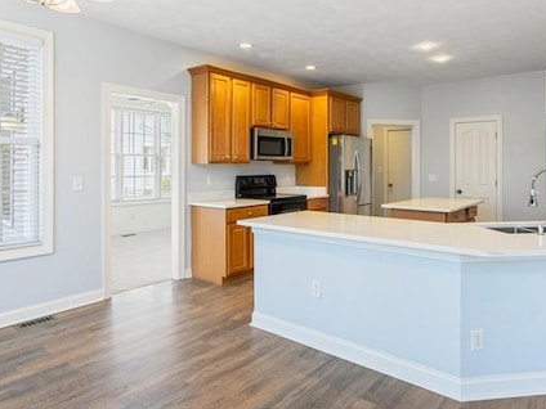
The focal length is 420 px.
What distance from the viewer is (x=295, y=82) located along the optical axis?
6.27m

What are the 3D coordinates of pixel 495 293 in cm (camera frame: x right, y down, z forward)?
(123, 49, 223)

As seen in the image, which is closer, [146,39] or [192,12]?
[192,12]

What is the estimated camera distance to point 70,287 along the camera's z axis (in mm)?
3936

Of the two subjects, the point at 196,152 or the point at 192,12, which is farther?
the point at 196,152

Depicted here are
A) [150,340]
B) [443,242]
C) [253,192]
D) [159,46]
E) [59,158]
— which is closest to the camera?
[443,242]

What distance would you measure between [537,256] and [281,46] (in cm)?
348

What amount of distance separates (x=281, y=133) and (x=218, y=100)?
3.54 ft

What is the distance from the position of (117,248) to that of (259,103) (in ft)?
10.8

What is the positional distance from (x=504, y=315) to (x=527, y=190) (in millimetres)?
4148

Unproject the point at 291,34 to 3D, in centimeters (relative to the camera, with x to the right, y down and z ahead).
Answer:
(20, -172, 414)

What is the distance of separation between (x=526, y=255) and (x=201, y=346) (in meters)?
2.17

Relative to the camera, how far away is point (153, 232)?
851 cm

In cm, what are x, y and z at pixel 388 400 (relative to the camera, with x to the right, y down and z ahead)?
(63, 106, 225)

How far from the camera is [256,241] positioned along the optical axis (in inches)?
131

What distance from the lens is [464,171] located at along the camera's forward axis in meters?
6.20

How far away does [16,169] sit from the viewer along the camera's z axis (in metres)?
3.60

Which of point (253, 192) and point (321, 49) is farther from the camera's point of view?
point (253, 192)

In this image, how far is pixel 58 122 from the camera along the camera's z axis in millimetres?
3753

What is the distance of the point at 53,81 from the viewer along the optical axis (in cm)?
368

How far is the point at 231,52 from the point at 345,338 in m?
3.52

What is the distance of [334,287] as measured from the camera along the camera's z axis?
283 centimetres

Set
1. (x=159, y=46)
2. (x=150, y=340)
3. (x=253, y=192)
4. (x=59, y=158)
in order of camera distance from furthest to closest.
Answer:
1. (x=253, y=192)
2. (x=159, y=46)
3. (x=59, y=158)
4. (x=150, y=340)
